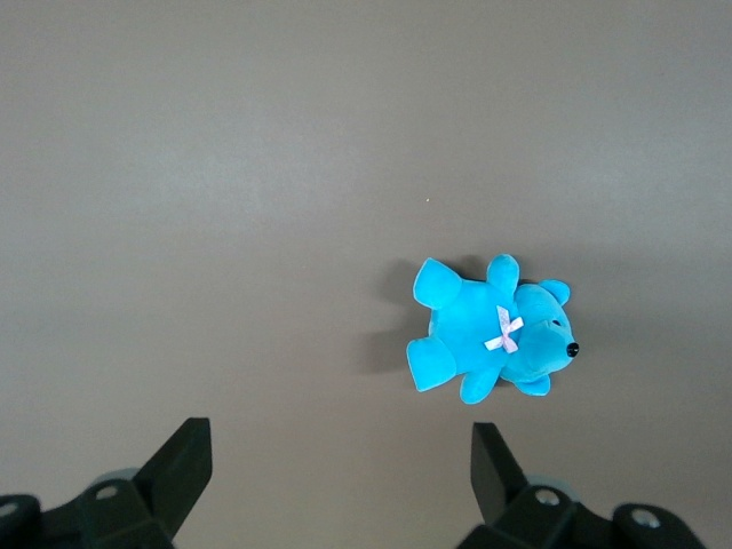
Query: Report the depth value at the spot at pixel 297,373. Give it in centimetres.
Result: 57.0 cm
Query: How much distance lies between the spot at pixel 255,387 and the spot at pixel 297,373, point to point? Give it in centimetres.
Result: 5.9 cm
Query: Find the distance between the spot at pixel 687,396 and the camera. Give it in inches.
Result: 21.6 in
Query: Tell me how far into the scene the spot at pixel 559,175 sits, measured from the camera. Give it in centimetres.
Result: 51.3 cm
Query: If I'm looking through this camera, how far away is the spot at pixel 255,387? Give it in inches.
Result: 22.6 in
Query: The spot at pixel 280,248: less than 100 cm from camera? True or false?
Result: true
